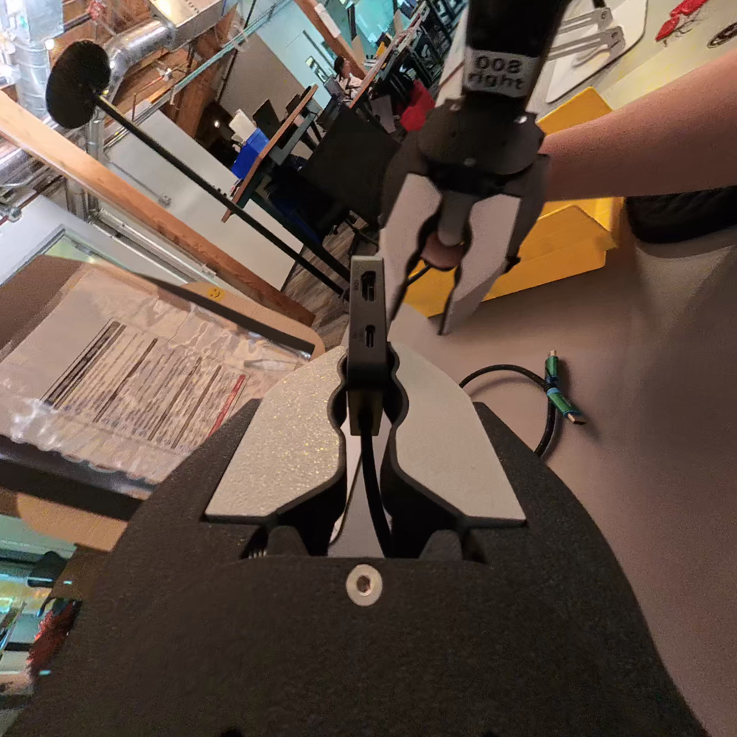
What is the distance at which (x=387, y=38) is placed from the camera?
160.75 inches

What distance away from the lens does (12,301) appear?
0.405 meters

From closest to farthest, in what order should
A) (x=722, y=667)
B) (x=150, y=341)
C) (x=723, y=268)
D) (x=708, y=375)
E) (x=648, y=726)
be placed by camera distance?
1. (x=648, y=726)
2. (x=722, y=667)
3. (x=708, y=375)
4. (x=723, y=268)
5. (x=150, y=341)

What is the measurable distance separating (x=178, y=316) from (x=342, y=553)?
0.387 metres

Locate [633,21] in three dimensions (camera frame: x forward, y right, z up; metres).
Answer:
(0.602, 0.517, 0.676)

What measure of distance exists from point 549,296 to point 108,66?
230.9 cm

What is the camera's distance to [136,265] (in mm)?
3580

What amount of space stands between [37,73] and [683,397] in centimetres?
386.5

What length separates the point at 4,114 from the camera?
2.073m

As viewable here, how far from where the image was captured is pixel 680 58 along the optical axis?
1.408 ft

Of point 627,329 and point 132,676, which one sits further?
point 627,329

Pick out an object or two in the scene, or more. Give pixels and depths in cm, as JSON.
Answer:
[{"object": "grey table", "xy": [658, 438], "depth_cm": 24.0}, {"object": "dark grey switch", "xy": [367, 303], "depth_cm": 10.9}, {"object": "yellow bin", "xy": [558, 255], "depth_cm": 34.9}, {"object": "box", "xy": [139, 379], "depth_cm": 37.5}]

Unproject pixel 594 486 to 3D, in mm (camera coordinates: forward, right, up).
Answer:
(254, 186, -97)

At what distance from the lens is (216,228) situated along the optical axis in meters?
4.867

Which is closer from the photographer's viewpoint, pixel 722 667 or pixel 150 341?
pixel 722 667

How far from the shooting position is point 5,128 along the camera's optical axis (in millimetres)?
2074

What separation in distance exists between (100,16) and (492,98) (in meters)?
4.607

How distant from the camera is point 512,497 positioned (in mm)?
67
